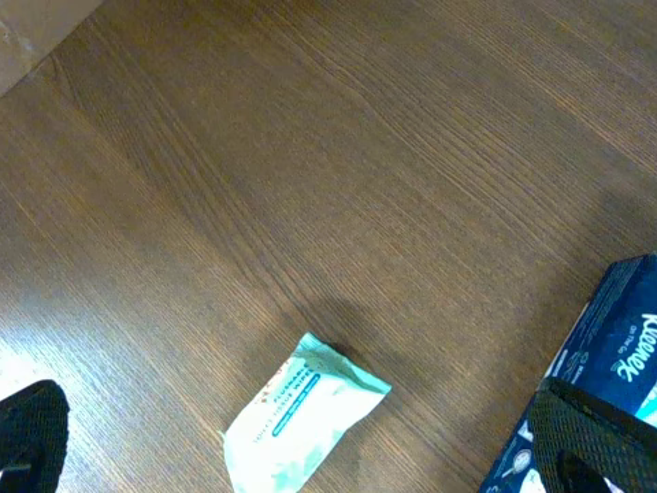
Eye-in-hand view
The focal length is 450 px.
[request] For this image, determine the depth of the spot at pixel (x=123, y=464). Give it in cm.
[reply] 33.4 cm
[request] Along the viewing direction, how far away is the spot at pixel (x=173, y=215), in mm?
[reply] 372 mm
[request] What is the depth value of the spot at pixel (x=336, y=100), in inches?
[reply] 15.0 in
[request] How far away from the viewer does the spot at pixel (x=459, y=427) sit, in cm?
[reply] 32.0 cm
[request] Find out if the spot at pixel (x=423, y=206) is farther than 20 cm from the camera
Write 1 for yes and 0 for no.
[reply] 1
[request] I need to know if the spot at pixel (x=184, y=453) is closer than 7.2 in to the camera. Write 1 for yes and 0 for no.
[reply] 0
